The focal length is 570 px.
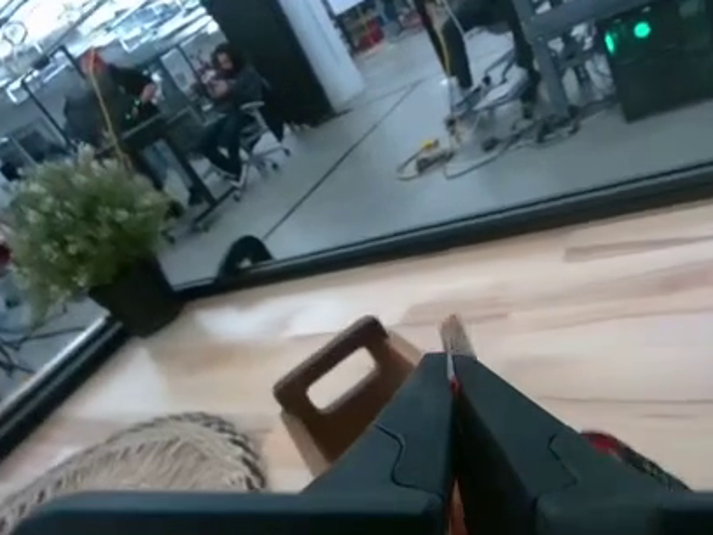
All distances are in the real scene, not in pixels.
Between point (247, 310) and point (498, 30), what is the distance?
346.7cm

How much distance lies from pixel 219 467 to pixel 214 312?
0.285 metres

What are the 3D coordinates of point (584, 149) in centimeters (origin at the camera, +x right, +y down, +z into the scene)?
(107.2, -55.3, 260.4)

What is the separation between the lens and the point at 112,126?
174.82 inches

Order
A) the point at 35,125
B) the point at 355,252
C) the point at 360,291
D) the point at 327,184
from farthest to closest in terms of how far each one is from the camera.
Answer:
the point at 35,125, the point at 327,184, the point at 355,252, the point at 360,291

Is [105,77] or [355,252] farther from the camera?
[105,77]

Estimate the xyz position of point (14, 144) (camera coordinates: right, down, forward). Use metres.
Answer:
(-2.676, -0.967, 4.647)

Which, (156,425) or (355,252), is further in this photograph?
(355,252)

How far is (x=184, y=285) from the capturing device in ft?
2.357

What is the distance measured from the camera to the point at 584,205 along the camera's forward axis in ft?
1.320

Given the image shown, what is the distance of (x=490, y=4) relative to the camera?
130.85 inches

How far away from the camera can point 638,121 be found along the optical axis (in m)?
2.573

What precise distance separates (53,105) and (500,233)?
4.969m

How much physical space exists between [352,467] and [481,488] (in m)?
0.026

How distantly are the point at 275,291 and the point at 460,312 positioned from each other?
0.265 meters

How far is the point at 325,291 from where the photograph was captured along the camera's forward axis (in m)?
0.541

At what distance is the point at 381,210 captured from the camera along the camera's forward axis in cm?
326.5

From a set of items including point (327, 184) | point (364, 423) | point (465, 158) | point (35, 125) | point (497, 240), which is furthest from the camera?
point (35, 125)

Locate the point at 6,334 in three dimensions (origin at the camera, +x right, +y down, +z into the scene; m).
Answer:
(-2.722, 0.527, 4.593)

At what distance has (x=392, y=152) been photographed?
4.094 metres

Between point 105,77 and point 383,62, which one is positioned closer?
point 105,77

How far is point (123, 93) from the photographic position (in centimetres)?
443.9

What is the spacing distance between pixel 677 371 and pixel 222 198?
518.1 centimetres
